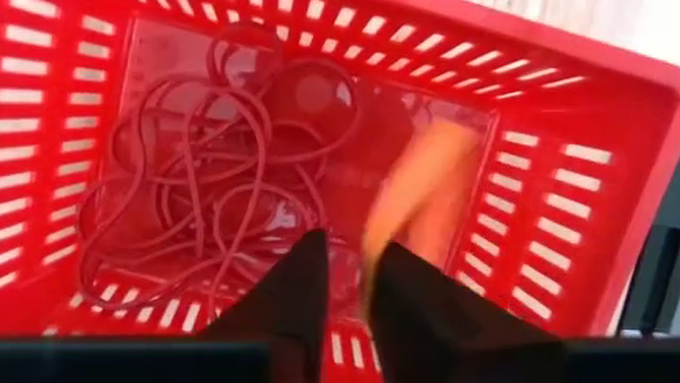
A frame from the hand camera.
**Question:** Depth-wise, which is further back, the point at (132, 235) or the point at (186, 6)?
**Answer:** point at (132, 235)

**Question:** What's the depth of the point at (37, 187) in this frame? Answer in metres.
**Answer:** 0.111

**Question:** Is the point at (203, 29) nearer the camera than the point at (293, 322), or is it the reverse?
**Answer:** point at (293, 322)

